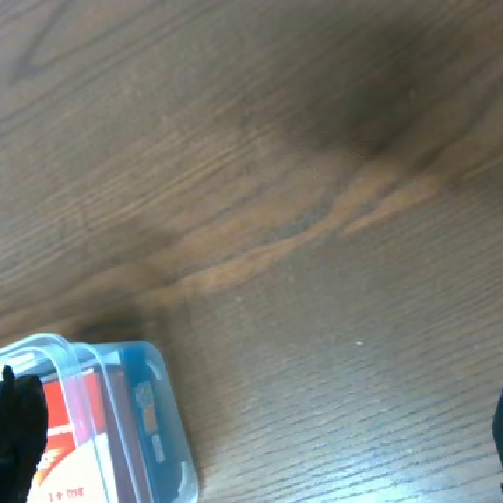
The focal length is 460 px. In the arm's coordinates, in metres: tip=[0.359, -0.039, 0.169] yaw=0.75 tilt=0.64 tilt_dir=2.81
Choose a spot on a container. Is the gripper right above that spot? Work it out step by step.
Container: pixel (116, 453)
Spot straight below the gripper: (373, 347)
Offset right in the picture ≈ -0.133 m
Offset up in the picture ≈ -0.058 m
Picture right, in the arm's axes = (cos(yaw), sin(yaw)) = (cos(0.75), sin(0.75)) = (0.732, 0.682)
Picture up, in the arm's axes = (-sin(yaw), cos(yaw)) = (-0.682, 0.732)
Move = offset right · picture right + offset up · picture up = -0.133 · (0.732, 0.682) + (-0.058) · (-0.682, 0.732) = (-0.058, -0.133) m
New position = tip + move = (0.359, -0.039) + (-0.058, -0.133) = (0.301, -0.172) m
Distance to move = √((-0.058)² + (-0.133)²) = 0.145 m
Lined up (within 0.02 m)? 0.145 ≥ 0.02, so no
